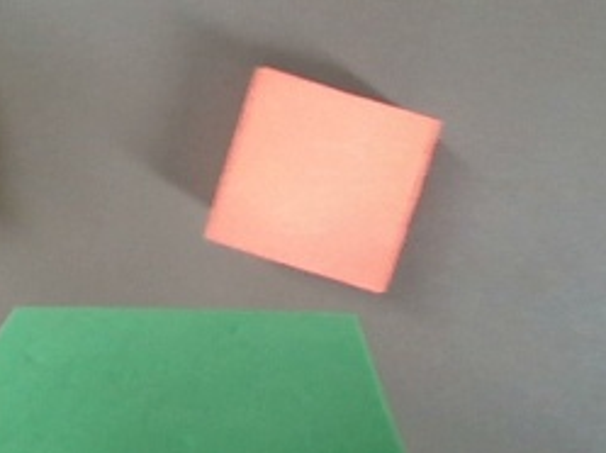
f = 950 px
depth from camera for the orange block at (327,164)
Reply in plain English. The camera is separated from the orange block at (327,164) by 12.2 in.
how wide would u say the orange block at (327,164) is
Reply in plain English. In reality, the orange block at (327,164) is 2.5 in wide.
